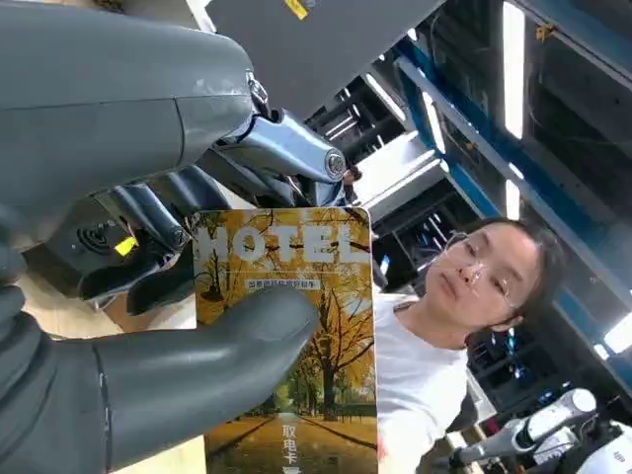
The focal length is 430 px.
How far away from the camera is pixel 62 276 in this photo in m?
0.371

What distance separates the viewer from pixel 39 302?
35.8cm

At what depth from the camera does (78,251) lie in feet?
1.228

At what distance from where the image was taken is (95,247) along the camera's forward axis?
1.286 feet

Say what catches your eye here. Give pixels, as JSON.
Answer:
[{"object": "card", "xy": [343, 326]}]

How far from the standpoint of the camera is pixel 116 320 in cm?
43.9

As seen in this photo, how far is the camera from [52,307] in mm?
369
